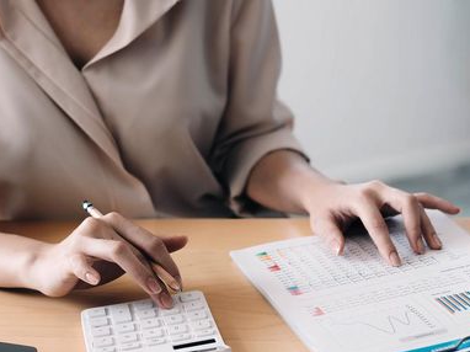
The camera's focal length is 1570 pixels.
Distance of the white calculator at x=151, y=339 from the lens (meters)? 1.30
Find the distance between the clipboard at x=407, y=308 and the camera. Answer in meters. 1.33
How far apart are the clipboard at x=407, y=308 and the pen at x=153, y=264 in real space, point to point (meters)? 0.23
